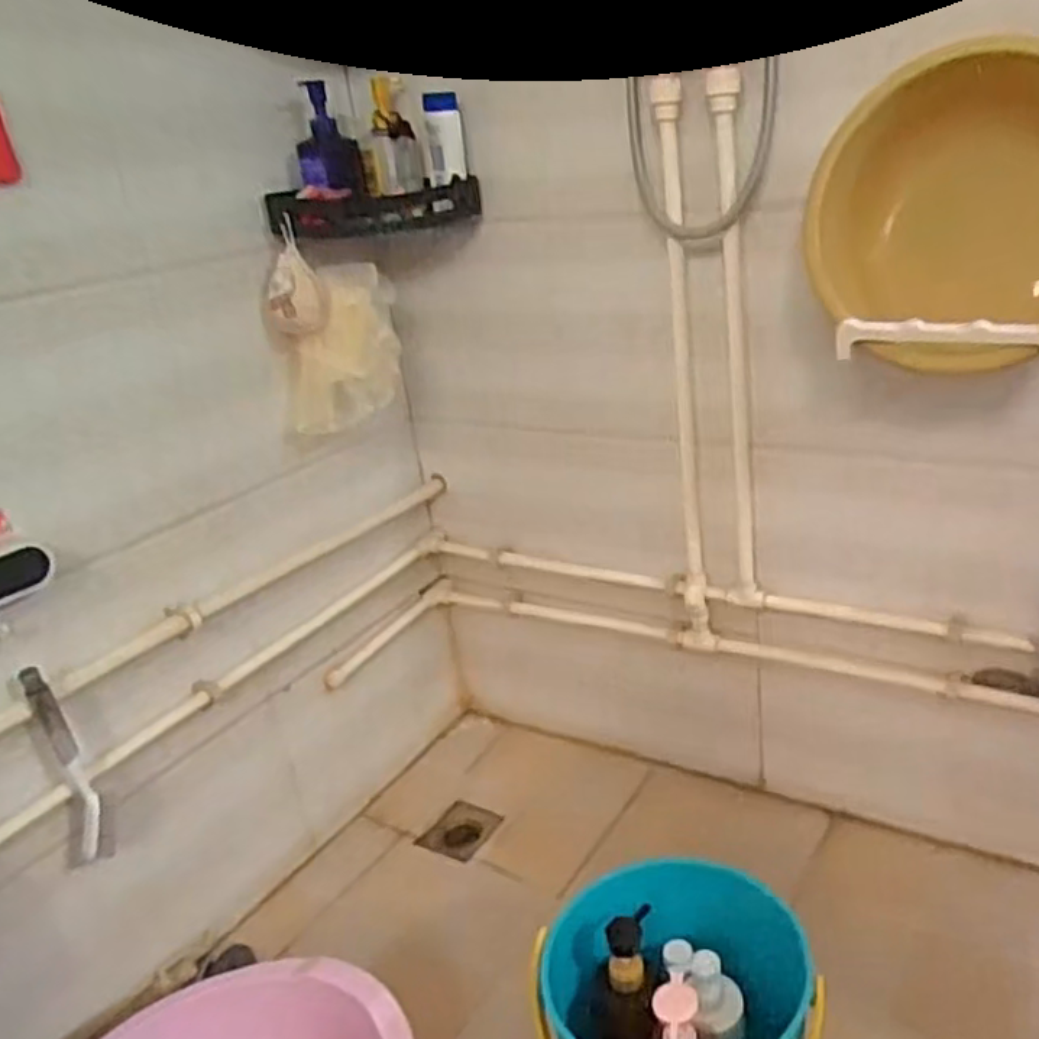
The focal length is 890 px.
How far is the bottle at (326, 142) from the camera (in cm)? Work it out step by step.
Edges: (318, 79), (336, 192)
Real size ≈ 15.3 cm
Apparent size = √((336 − 318)² + (192 − 79)²) = 114 px
Depth = focal length × real size / apparent size = 890 × 15.3 / 114 = 119.4 cm
